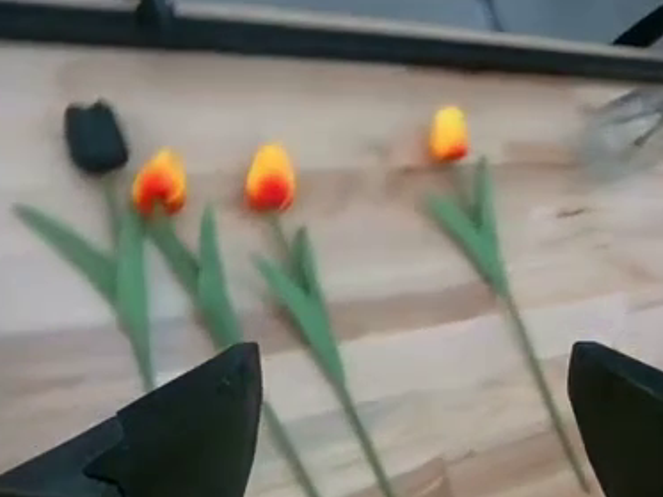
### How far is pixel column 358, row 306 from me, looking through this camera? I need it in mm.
411 millimeters.

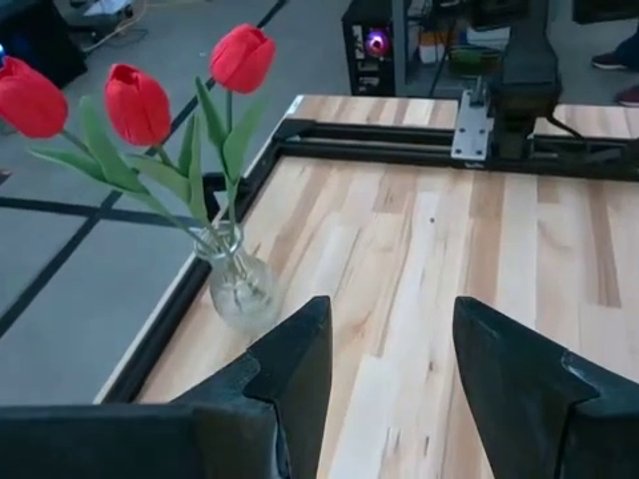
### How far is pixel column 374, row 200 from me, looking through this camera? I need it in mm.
619 millimeters.

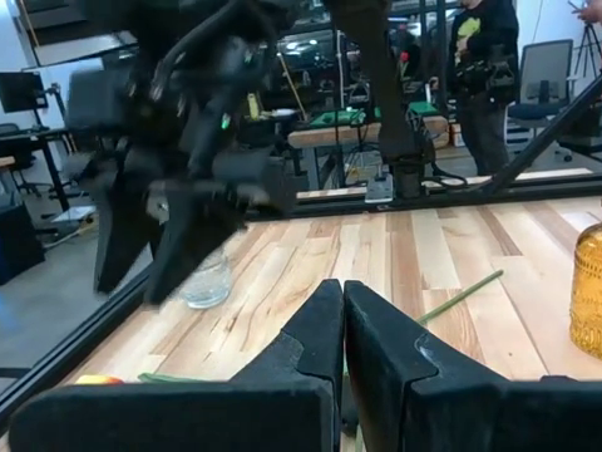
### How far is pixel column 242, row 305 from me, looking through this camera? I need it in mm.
496 millimeters.

